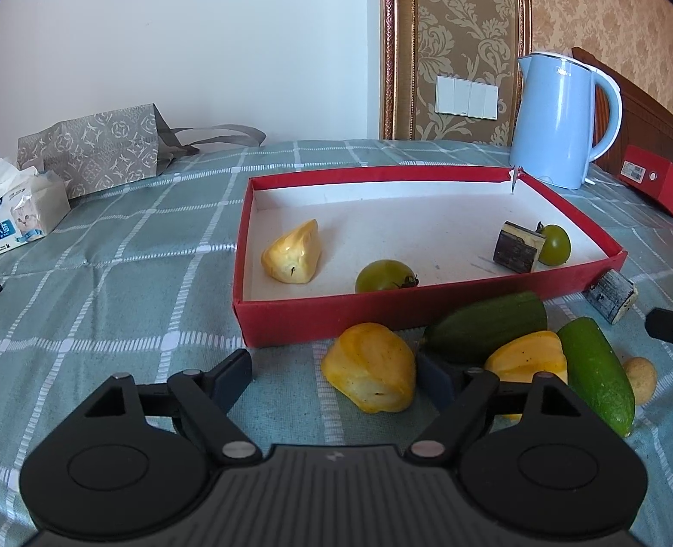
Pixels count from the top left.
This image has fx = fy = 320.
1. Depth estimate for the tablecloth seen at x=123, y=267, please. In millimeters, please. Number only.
237
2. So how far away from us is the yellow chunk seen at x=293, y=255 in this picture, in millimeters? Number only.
203
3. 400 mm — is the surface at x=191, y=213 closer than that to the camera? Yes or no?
Yes
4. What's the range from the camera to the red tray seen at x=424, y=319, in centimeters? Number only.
17.8
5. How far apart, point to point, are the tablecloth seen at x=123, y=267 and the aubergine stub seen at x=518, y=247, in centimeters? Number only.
32.4
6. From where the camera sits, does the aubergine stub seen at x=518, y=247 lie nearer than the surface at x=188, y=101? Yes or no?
Yes
